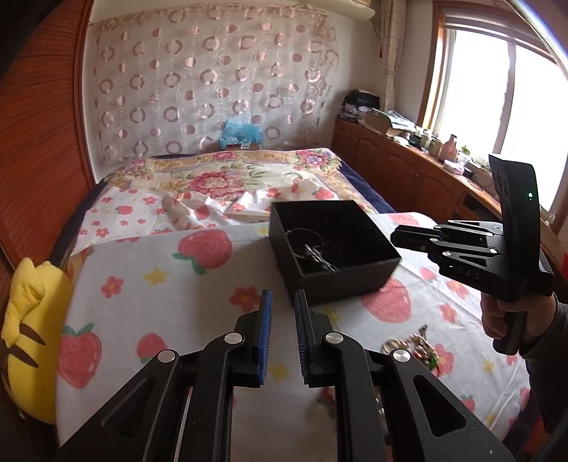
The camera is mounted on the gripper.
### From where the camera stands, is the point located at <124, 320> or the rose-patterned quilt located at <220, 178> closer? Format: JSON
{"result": "point located at <124, 320>"}

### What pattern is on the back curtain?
Rows of rings

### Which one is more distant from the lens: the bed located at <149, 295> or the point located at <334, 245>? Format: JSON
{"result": "point located at <334, 245>"}

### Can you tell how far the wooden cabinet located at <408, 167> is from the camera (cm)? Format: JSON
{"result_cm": 132}

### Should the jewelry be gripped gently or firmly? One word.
Gently

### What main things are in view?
Bed, open box, jewelry, yellow plush, cabinet, curtains

